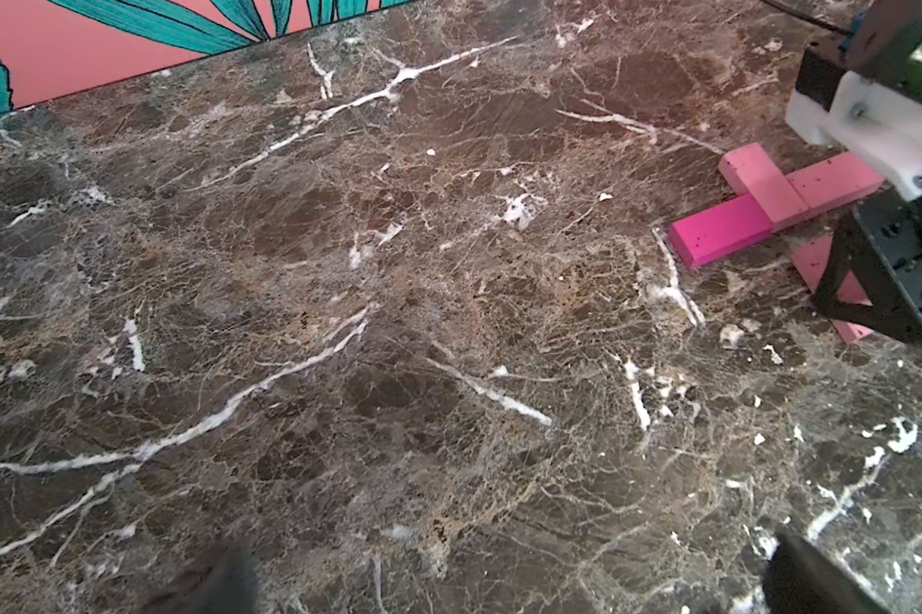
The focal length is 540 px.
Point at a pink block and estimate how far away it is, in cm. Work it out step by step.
Pixel: (731, 225)
Edge pixels: (675, 249), (764, 212)
Apparent size = sqrt((764 - 675)^2 + (249 - 212)^2) = 96 px
True size ≈ 6.6 cm
Depth = focal length * true size / apparent size = 540 * 6.6 / 96 = 37.1 cm
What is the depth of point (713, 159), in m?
0.401
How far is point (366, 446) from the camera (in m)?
0.312
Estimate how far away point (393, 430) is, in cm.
31.6
